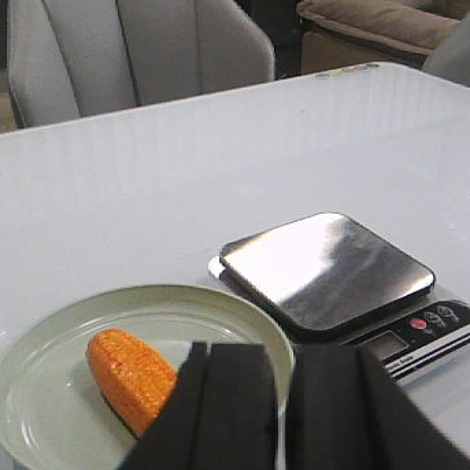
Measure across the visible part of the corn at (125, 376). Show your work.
Actual size: about 4.1 cm
Edge pixels: (106, 397), (154, 348)
Size in pixels = sqrt((154 - 106)^2 + (397 - 348)^2) = 69 px
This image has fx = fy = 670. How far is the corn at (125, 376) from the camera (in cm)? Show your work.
Distance from the camera = focal length * actual size / size in pixels = 670 * 4.1 / 69 = 39.8 cm
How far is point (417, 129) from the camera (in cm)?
92.7
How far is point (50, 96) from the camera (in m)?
1.13
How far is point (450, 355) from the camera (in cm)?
47.8
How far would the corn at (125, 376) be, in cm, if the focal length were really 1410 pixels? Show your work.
Distance from the camera = focal length * actual size / size in pixels = 1410 * 4.1 / 69 = 83.8 cm
